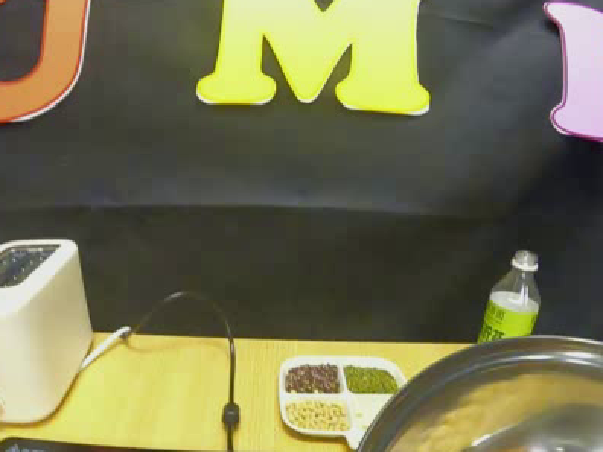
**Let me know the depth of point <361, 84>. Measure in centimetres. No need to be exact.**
71

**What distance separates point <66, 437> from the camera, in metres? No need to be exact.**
0.40

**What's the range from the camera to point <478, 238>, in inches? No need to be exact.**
29

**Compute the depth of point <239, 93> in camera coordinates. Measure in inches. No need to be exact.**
28

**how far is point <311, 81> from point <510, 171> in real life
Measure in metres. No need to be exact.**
0.34

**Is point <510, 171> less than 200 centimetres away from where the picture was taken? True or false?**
true

